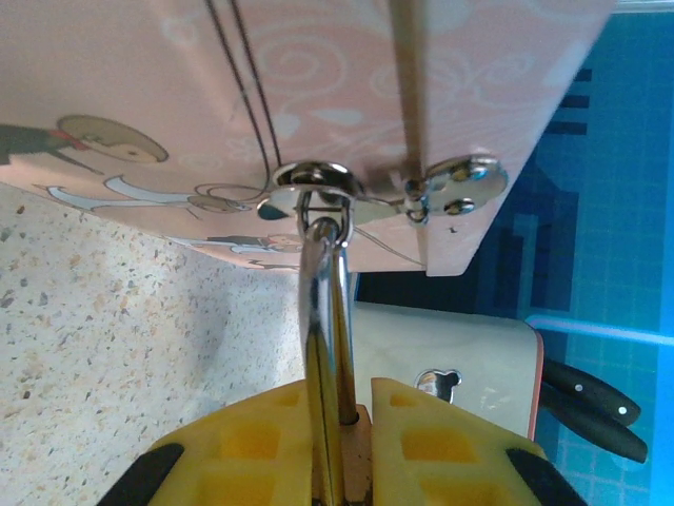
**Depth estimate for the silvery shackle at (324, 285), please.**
65 mm.

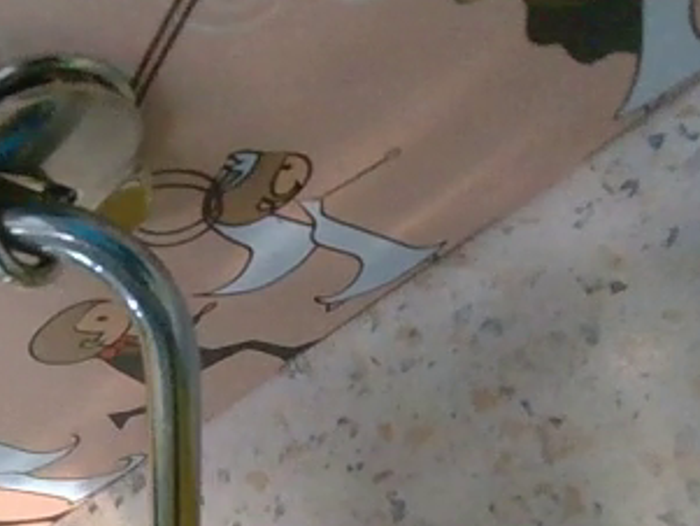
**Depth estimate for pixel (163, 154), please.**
73 mm.

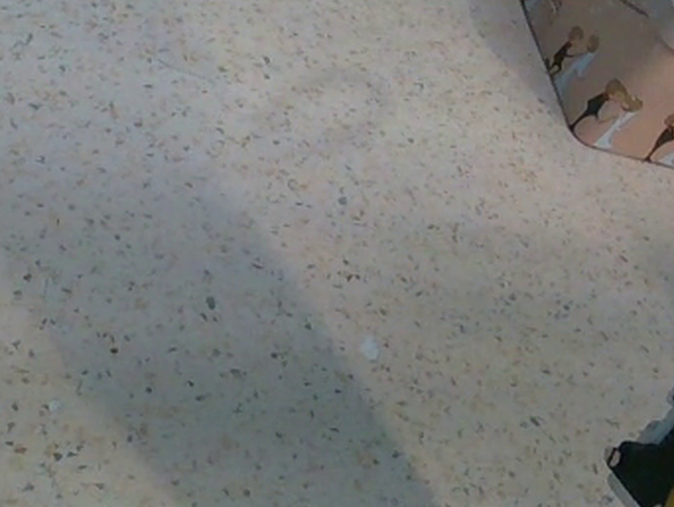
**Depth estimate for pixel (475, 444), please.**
292 mm.

